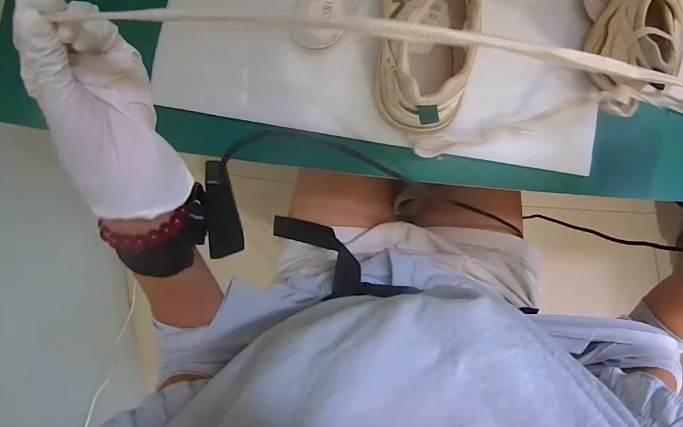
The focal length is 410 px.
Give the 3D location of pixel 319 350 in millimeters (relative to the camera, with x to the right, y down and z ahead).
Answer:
(-16, 87, 249)

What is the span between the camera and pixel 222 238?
0.990 feet

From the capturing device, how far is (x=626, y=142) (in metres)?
0.377

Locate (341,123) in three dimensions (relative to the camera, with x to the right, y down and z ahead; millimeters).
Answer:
(-1, -91, 406)

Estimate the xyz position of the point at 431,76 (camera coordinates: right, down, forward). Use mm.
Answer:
(81, -125, 351)

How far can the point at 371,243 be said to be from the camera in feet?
1.916

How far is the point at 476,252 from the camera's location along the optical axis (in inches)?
21.00

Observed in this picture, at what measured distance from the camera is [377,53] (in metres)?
0.373

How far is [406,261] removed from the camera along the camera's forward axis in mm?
452

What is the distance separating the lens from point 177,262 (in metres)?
0.263

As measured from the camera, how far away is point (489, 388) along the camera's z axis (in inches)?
8.93

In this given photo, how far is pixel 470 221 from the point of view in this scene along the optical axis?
1.832 feet
